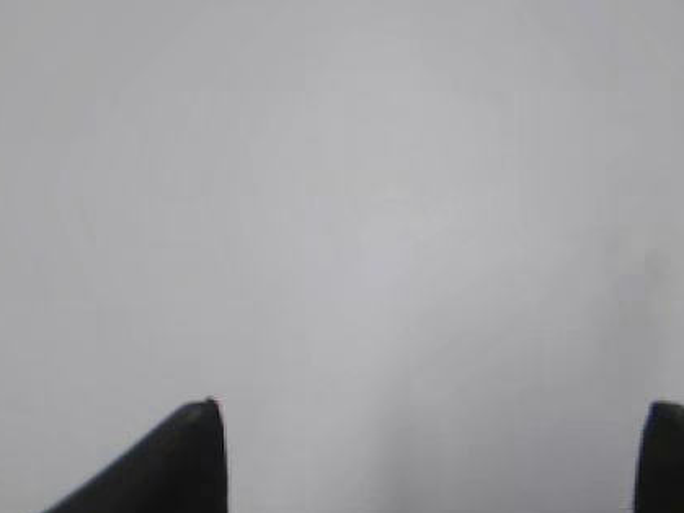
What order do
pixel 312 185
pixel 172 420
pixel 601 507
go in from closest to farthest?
pixel 172 420 → pixel 601 507 → pixel 312 185

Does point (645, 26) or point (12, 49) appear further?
point (12, 49)

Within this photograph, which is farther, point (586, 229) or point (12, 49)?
point (12, 49)

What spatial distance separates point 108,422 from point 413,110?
0.157 metres

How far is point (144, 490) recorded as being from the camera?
0.094m

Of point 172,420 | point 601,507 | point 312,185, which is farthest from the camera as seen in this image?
point 312,185

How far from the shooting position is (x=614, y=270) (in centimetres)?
27.5

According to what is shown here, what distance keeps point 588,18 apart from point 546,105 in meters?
0.035

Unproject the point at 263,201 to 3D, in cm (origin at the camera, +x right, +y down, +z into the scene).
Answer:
(-2.8, -2.0, 29.7)

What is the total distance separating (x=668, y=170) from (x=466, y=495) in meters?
0.134

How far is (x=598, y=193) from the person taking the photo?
27.9 centimetres

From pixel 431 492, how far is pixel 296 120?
0.142m

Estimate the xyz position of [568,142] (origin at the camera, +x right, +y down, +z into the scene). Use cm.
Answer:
(8.1, -4.1, 28.2)

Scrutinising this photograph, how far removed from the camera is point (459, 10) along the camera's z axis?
29.2 centimetres

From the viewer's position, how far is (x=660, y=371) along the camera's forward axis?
0.885 ft

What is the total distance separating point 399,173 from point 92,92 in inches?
4.69

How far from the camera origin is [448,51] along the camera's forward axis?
11.46 inches

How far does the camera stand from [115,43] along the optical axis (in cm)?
31.0

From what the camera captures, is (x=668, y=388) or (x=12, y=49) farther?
(x=12, y=49)

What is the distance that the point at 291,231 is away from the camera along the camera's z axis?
0.294 meters

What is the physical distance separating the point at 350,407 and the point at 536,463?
0.222 ft

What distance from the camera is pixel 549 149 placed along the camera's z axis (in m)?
0.283

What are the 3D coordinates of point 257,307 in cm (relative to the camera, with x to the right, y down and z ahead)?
(-3.0, 1.9, 29.3)
